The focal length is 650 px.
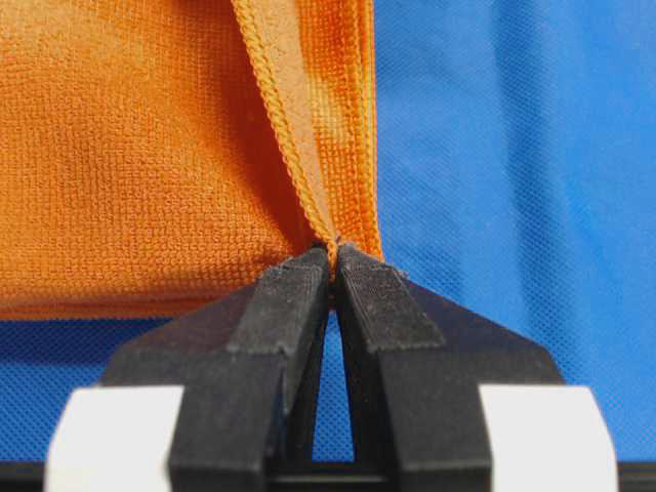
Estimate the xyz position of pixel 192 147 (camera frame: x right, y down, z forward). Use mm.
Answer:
(-33, -25, 171)

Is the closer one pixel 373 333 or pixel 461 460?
pixel 461 460

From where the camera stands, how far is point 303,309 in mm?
108

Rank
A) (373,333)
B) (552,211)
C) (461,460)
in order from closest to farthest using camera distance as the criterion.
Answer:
(461,460), (373,333), (552,211)

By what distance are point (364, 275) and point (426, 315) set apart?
2.7cm

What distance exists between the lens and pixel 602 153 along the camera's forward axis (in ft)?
0.66

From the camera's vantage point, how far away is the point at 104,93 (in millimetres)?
174

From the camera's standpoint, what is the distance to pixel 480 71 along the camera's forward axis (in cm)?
20.8

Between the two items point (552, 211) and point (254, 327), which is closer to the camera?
point (254, 327)

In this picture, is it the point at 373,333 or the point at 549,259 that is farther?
the point at 549,259

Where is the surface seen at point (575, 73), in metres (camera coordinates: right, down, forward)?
(0.083, -0.054, 0.209)

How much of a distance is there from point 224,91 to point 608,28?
0.13m

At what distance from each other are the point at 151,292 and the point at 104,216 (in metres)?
0.02

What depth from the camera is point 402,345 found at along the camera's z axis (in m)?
0.10

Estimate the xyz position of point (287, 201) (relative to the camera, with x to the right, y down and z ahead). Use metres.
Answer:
(-0.007, -0.010, 0.163)

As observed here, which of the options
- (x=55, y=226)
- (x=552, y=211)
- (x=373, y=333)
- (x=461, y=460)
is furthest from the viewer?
(x=552, y=211)

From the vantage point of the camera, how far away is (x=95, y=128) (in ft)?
0.56

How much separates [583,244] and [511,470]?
0.13m

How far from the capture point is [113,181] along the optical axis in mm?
167

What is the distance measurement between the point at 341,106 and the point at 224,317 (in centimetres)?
9.0

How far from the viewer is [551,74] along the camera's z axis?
0.21 meters

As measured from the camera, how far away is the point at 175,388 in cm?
8.8

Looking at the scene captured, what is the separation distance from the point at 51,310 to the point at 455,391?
0.12 m
